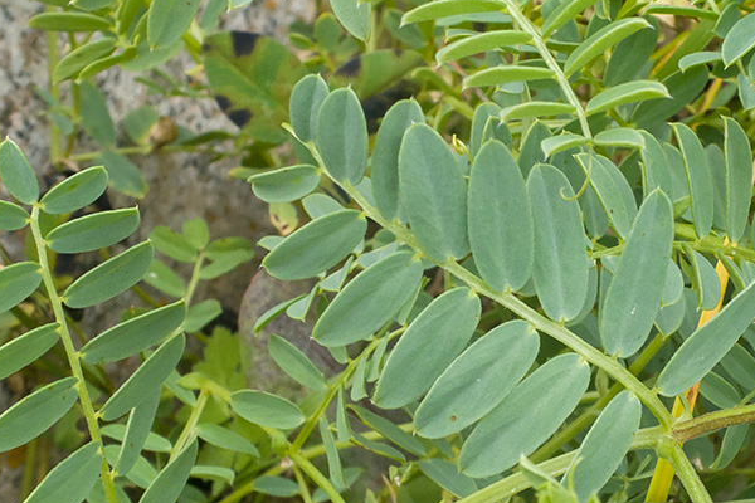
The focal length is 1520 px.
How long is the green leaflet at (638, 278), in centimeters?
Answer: 2.0 centimetres
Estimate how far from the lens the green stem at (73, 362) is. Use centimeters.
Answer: 20.2 centimetres
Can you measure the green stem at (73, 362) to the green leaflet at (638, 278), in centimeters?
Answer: 7.6 centimetres
